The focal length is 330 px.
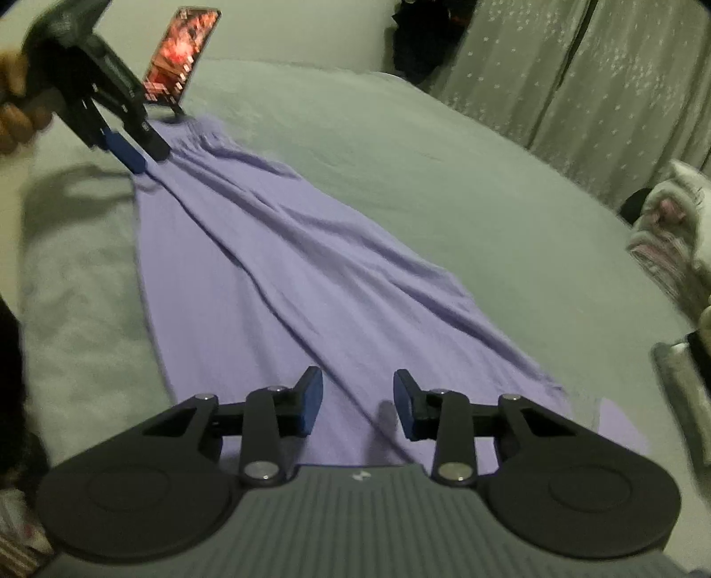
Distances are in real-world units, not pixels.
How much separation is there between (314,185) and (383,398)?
237 mm

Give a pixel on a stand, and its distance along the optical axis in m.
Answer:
[177, 110], 0.354 m

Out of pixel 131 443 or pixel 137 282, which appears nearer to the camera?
pixel 131 443

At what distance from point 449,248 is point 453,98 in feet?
8.23

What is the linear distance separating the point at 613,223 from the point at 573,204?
0.30 meters

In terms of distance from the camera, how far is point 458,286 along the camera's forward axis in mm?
258

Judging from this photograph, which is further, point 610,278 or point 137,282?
point 610,278

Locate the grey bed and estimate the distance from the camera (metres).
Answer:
[400, 147], 0.538 metres

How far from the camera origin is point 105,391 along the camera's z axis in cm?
12.1

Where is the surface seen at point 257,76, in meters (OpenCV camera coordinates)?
(-0.286, -0.622, 0.758)

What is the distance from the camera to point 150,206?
224 mm

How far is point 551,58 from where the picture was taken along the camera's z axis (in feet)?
5.21

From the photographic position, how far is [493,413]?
0.09 meters

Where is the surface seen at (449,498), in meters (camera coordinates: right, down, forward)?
(0.016, 0.035, 0.050)

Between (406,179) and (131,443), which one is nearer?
(131,443)

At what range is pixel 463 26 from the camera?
1859mm

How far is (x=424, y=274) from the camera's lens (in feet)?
0.85

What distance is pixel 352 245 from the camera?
0.26 m

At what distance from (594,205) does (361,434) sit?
1285mm
